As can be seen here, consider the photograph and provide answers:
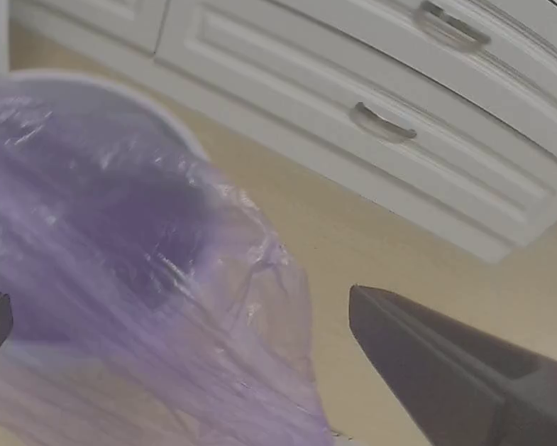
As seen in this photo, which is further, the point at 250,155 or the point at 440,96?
the point at 250,155

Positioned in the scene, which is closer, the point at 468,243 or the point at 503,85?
the point at 503,85

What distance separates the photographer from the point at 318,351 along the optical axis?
1.663 ft

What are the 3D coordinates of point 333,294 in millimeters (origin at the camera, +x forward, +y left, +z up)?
(567, -81, -104)

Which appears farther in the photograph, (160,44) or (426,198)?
(426,198)

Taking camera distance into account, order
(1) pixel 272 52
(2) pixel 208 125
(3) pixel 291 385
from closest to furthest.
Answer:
1. (3) pixel 291 385
2. (1) pixel 272 52
3. (2) pixel 208 125

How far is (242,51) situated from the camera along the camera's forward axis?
1.770ft

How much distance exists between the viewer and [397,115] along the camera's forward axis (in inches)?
22.50

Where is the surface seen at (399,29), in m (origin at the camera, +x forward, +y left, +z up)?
(0.466, -0.181, 0.251)

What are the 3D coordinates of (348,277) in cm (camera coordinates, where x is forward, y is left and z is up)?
(59.8, -10.7, -8.4)

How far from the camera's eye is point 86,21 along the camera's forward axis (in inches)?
21.38

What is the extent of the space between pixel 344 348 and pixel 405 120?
13.58 inches

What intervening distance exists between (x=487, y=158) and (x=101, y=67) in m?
0.719

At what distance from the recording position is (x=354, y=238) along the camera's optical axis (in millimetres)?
649

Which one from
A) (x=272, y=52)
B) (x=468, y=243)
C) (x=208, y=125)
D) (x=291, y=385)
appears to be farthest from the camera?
(x=468, y=243)

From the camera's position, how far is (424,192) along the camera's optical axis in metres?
0.675

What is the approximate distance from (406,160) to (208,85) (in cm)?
36.5

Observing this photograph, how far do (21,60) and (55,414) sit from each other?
1.979 ft

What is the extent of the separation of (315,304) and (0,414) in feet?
1.335

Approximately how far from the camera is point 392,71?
51.7 cm

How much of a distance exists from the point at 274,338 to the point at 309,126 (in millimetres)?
340

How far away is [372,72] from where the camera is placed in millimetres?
526

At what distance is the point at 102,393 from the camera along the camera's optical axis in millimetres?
356
